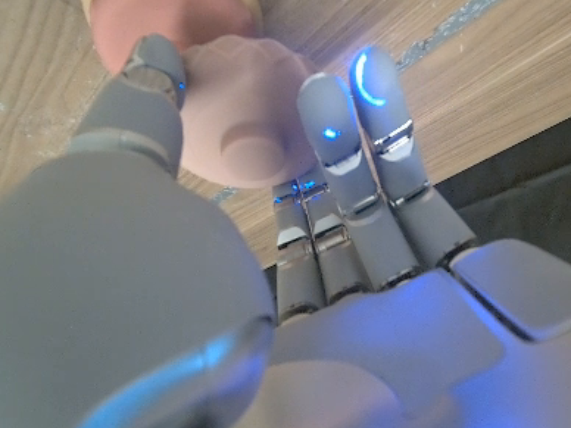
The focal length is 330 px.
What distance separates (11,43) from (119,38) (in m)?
0.083

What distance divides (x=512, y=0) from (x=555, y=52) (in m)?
0.094

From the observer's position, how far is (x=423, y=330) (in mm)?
64

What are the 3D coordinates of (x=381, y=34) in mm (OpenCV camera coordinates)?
(71, -120, 233)

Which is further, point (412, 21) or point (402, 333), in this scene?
point (412, 21)

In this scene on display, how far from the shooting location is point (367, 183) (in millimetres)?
113

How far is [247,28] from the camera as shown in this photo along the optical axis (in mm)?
184

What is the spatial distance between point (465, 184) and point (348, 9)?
32.2cm

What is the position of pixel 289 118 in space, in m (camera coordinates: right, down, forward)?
(0.003, -0.035, 0.132)

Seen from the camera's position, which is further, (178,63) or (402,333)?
(178,63)

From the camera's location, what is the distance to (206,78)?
0.409 feet

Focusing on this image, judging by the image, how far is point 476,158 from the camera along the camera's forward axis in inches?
16.23

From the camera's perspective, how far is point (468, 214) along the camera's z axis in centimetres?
42.8

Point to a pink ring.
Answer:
(243, 109)

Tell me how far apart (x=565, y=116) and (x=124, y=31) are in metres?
0.461

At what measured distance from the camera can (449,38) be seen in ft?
0.795

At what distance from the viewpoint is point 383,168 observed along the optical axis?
0.112 metres

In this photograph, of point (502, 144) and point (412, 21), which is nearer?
point (412, 21)
